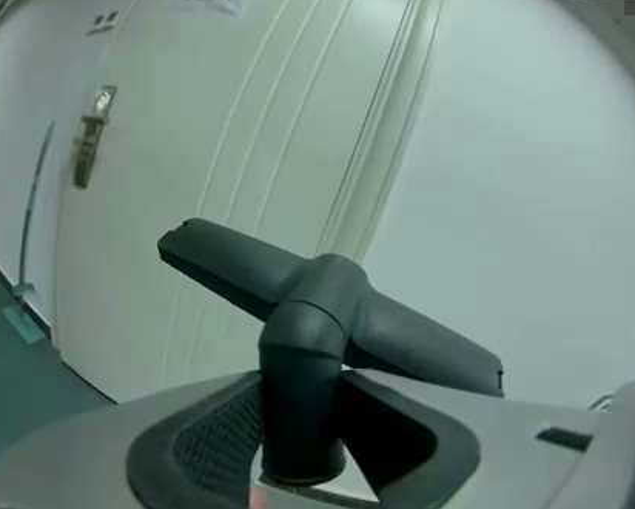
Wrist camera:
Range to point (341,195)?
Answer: 538 mm
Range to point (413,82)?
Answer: 495 mm
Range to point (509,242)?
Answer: 524 mm
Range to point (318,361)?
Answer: 91 mm
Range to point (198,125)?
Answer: 524 mm
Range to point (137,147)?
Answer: 533 mm
